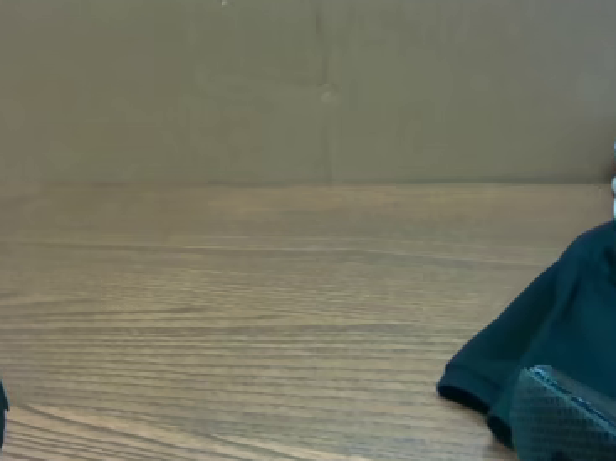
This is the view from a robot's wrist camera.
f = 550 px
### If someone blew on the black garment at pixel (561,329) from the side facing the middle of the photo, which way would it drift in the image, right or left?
right

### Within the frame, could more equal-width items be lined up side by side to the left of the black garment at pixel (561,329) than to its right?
yes

